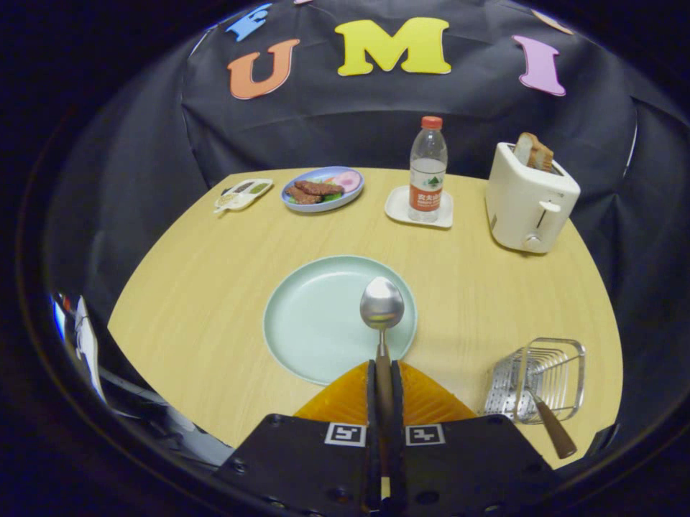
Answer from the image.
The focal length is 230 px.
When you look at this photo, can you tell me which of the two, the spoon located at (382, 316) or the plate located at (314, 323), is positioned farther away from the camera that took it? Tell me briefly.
The plate is more distant.

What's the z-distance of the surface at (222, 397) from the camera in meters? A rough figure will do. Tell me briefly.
It's 0.23 metres away.

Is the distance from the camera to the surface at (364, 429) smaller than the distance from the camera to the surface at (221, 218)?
yep

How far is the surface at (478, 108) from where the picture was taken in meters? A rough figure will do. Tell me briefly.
The depth is 0.46 metres.

